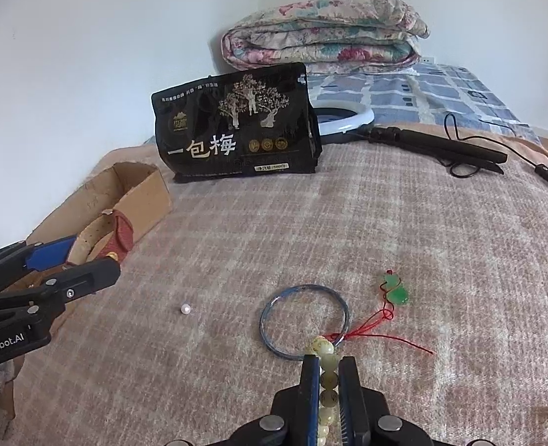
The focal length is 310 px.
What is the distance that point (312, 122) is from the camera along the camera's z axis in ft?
1.272

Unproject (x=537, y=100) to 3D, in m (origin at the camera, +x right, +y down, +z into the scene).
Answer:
(1.317, -0.755, 1.077)

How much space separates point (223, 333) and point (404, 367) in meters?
0.142

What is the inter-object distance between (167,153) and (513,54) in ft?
5.303

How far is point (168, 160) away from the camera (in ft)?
1.483

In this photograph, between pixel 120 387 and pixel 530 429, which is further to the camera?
pixel 120 387

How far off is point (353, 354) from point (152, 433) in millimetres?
163

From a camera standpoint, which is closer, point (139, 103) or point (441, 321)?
point (441, 321)

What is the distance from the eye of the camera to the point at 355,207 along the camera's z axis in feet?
1.082

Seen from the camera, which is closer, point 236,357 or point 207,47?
point 236,357

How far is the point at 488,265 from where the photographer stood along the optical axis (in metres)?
0.223

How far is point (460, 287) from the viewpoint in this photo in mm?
213

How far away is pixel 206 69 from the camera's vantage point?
107.8 centimetres

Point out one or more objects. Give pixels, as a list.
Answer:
- bead bracelet (327, 385)

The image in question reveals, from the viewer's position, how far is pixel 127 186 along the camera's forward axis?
18.91 inches

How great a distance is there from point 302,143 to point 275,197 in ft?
0.259

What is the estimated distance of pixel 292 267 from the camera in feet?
0.898

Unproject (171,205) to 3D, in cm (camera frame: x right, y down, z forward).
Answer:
(-14.3, -2.9, 40.8)
